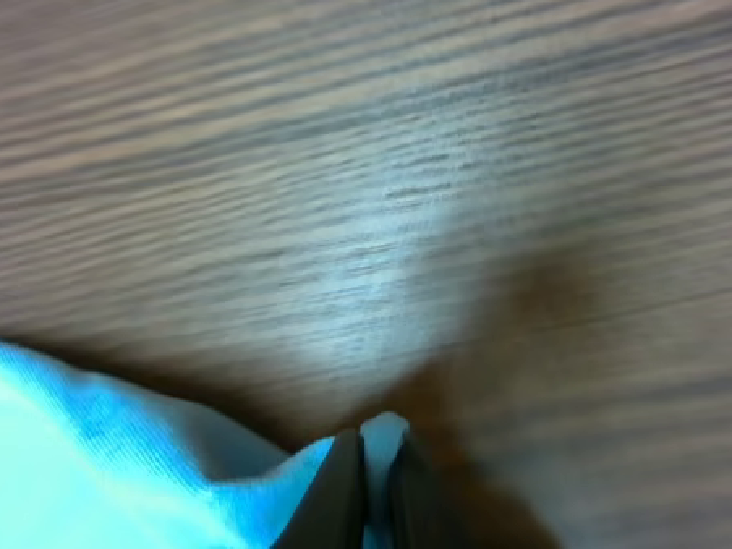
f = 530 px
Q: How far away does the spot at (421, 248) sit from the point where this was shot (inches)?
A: 5.4 in from the camera.
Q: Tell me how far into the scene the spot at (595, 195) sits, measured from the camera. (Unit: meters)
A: Roughly 0.129 m.
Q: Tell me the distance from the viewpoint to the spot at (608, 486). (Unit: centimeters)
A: I'd estimate 13.0 cm.
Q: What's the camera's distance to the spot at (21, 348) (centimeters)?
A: Around 15.6 cm.
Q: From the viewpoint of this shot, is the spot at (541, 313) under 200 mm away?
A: Yes.
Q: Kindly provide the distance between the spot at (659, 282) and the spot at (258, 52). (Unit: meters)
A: It's about 0.120 m.
